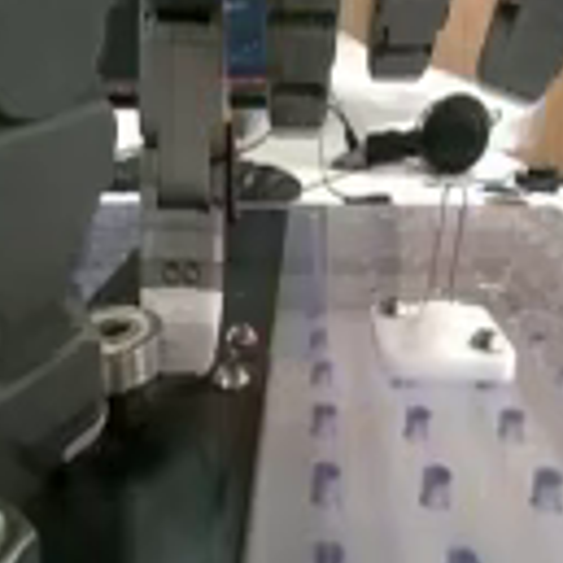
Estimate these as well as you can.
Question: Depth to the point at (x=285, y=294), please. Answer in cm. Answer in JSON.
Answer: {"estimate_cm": 24.6}

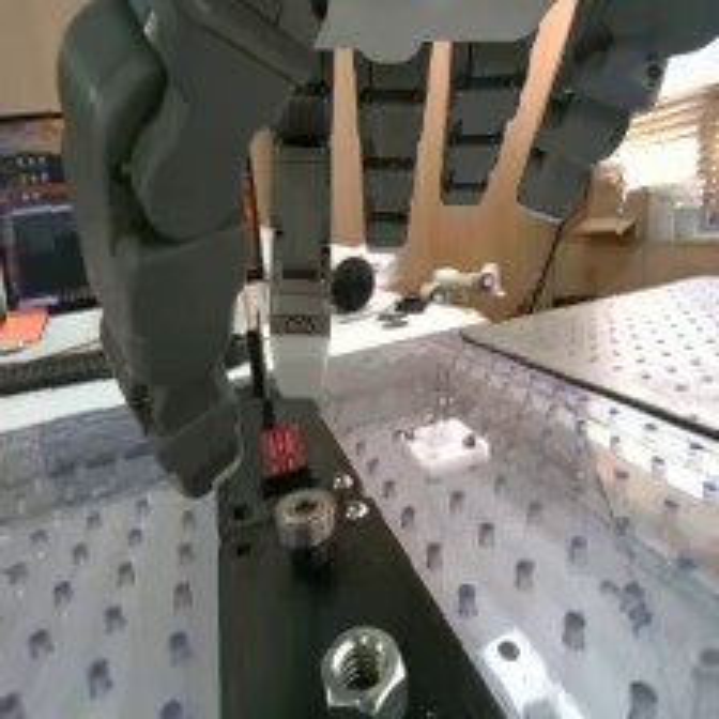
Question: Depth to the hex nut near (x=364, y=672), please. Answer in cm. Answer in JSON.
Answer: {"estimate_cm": 10.8}

